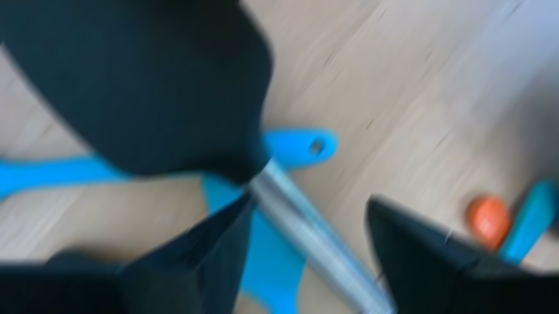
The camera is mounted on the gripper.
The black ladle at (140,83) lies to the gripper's left.
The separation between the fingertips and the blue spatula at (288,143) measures 0.04 metres.
